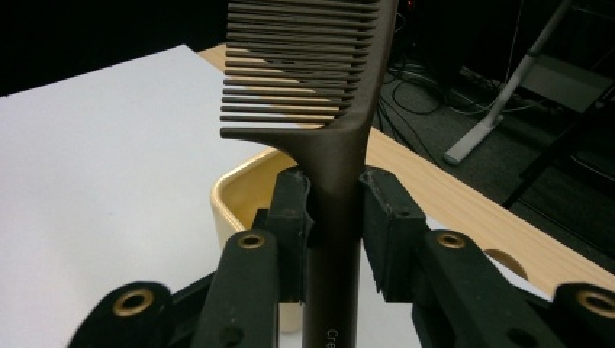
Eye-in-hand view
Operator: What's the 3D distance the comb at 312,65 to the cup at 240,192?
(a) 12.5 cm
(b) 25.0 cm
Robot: a
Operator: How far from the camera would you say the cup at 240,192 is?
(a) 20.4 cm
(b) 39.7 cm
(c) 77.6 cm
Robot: a
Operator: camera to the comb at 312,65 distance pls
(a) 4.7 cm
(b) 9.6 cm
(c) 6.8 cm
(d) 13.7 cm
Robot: b
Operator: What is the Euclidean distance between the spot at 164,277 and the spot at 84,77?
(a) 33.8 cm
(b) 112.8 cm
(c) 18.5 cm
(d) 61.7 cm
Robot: a
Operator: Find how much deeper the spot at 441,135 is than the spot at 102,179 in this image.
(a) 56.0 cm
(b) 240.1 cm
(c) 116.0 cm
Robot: c
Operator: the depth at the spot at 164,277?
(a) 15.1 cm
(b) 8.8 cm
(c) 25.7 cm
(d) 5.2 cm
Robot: c
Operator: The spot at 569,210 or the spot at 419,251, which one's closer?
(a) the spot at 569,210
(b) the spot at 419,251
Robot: b
